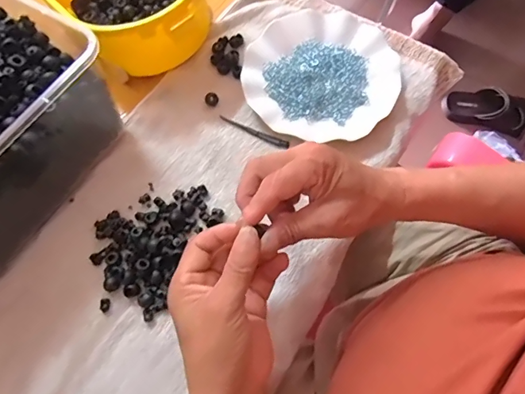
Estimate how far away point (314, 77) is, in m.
0.503
